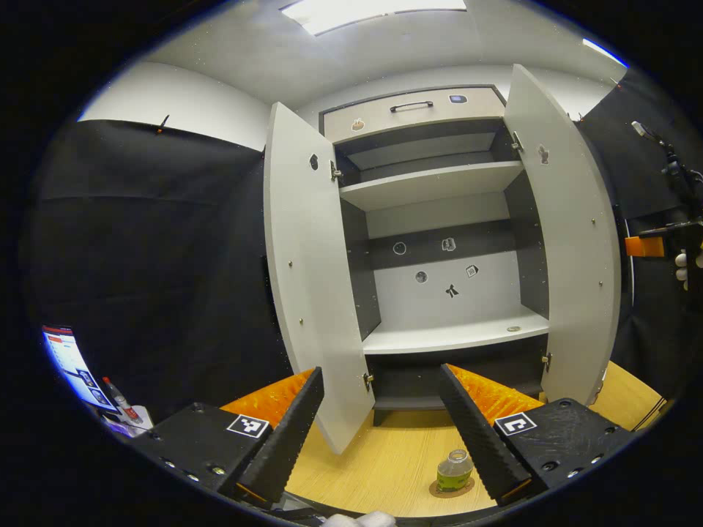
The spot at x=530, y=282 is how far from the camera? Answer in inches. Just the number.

19.9

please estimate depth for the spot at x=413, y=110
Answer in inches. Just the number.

18.7

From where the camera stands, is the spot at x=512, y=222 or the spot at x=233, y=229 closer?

spot at x=512, y=222

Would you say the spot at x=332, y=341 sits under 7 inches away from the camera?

no

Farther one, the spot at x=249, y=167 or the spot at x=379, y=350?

spot at x=249, y=167

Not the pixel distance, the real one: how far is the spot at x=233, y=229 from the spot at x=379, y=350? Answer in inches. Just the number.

35.2

